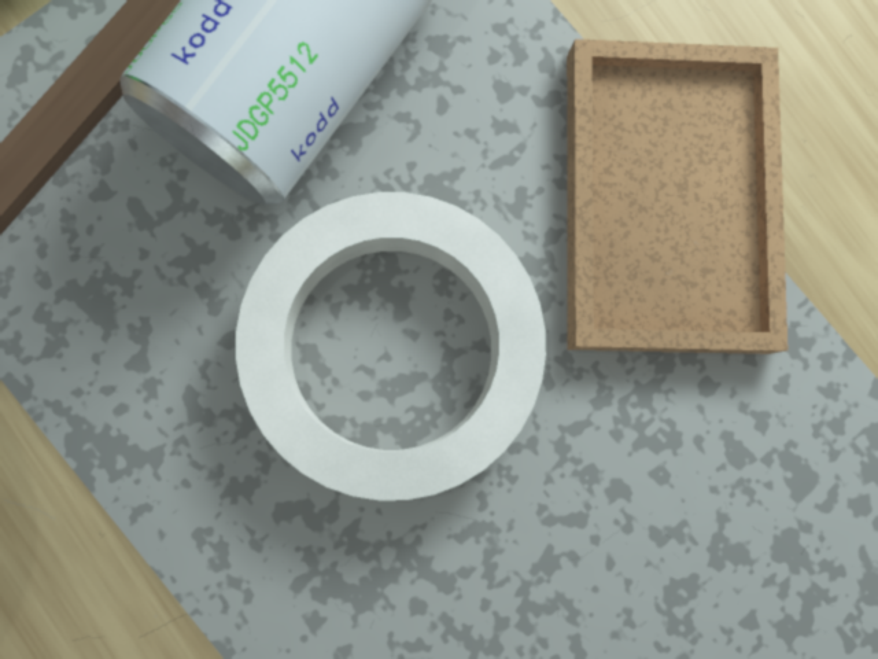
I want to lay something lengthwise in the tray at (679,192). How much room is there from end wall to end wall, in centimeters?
10 centimetres
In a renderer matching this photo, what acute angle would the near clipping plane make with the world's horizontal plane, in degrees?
7 deg
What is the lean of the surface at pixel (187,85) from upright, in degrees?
86 deg
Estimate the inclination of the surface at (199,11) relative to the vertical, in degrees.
61 deg
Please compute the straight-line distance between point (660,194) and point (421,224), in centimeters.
10 centimetres
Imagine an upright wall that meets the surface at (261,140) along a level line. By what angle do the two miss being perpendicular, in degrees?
45 deg
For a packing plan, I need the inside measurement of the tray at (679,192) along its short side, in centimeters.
7 centimetres
